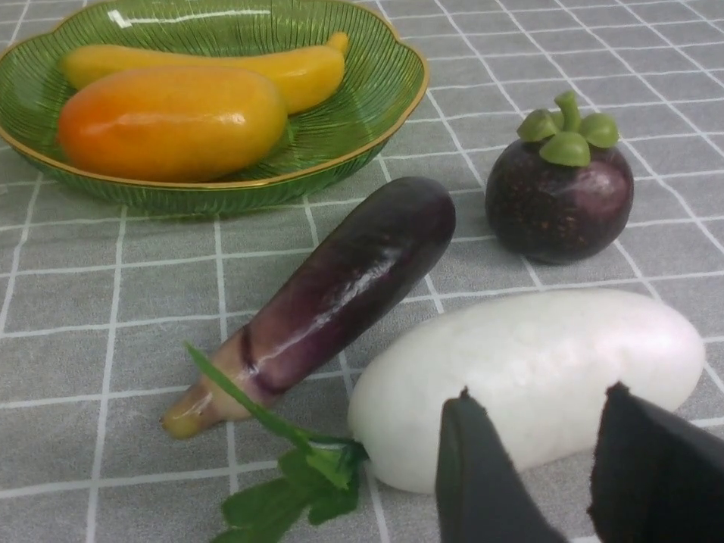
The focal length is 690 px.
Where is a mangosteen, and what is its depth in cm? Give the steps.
Pixel: (559, 191)
Endpoints: (506, 147), (625, 226)
Apparent size = √((625 - 506)² + (226 - 147)²) = 143 px
True size ≈ 6.2 cm
Depth = focal length · true size / apparent size = 690 · 6.2 / 143 = 29.9 cm
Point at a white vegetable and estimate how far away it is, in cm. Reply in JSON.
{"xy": [531, 362], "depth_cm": 21.4}
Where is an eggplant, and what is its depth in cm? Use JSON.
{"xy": [349, 289], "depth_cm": 27.2}
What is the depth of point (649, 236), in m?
0.34
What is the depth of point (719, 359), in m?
0.28
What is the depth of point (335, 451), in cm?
21.8
